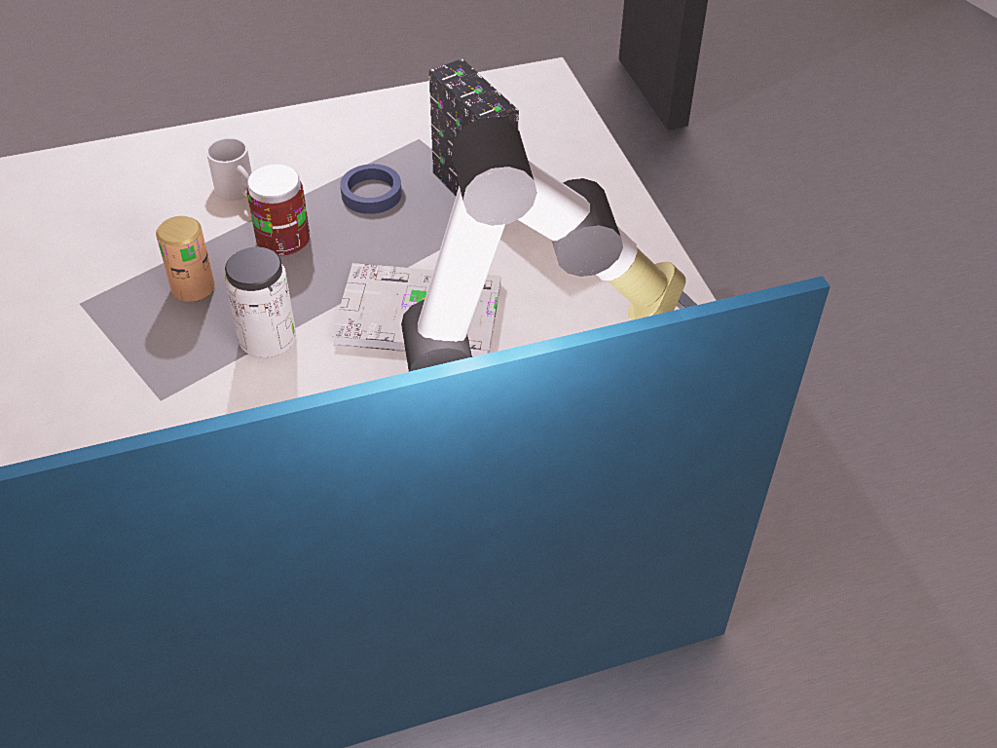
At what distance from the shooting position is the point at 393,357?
5.629ft

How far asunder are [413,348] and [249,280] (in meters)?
0.300

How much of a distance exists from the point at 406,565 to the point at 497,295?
1.407ft

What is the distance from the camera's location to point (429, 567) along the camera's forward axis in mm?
1661

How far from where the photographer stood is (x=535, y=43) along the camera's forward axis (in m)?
3.408

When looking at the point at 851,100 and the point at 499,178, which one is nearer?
the point at 499,178

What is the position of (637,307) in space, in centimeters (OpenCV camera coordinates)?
(17.7, -8.5, 149.6)

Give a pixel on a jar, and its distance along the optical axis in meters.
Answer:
(260, 302), 1.624 meters

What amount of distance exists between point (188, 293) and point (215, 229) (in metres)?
0.173

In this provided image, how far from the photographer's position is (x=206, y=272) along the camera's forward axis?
1.765 meters

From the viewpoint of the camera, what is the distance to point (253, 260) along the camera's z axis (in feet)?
5.355

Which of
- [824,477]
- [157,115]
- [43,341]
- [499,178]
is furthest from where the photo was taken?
[157,115]

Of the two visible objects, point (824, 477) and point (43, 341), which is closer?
point (43, 341)

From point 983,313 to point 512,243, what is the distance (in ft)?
4.449

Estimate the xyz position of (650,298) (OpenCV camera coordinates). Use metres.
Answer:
(0.192, -0.095, 1.475)

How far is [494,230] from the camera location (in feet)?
4.324

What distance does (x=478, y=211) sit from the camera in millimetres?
1275

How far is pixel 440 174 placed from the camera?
6.481 feet
